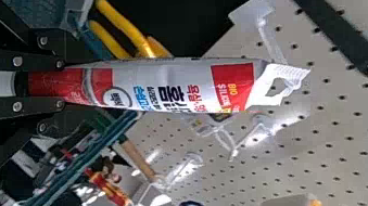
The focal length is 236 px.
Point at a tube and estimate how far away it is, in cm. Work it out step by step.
Position in the image: (164, 85)
Opposite edges: (168, 58), (168, 111)
Size in the image = 111 − 58 = 53 px
True size ≈ 2.2 cm
Distance = focal length × true size / size in the image = 236 × 2.2 / 53 = 9.8 cm
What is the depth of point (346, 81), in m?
0.275
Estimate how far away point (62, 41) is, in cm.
12.4
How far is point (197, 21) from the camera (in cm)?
34.3
